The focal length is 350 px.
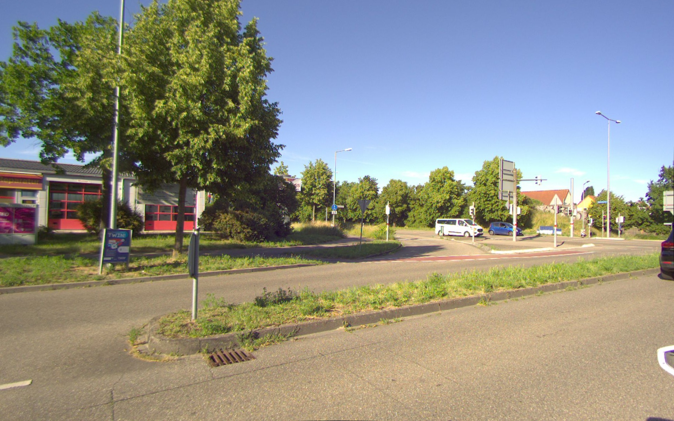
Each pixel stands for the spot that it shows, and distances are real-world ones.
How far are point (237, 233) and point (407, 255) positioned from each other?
9606 millimetres

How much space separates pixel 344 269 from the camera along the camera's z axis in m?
11.2

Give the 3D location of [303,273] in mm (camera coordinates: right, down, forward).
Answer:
(-1082, 1732, 10335)

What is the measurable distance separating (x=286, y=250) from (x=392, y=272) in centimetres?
747

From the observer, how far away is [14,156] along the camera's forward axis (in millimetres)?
29170

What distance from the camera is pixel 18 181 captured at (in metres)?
23.6

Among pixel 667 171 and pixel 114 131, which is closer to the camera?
pixel 114 131

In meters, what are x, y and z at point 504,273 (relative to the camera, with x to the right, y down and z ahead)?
(4.15, 1.46, 8.73)

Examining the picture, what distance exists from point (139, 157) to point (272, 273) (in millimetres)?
6074

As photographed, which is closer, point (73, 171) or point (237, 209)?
point (237, 209)

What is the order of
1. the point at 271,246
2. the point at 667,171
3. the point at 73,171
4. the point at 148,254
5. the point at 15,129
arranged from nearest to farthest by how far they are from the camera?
the point at 148,254 < the point at 15,129 < the point at 271,246 < the point at 73,171 < the point at 667,171

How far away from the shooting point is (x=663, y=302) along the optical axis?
6.55 metres

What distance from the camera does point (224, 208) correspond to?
20838 millimetres

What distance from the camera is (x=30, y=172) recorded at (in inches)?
944

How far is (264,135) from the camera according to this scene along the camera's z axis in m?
11.1

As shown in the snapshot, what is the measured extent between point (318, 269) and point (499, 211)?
5403 cm

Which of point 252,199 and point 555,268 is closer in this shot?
point 555,268

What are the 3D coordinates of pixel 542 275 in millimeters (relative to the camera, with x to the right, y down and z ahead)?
(4903, 1459, 8363)

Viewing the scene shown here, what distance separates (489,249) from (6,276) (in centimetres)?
1997

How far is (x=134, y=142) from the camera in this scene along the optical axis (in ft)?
33.4

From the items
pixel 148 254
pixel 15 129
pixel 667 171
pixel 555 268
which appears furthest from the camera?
pixel 667 171

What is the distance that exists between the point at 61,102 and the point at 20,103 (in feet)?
23.2

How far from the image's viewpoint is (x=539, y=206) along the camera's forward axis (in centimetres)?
6361
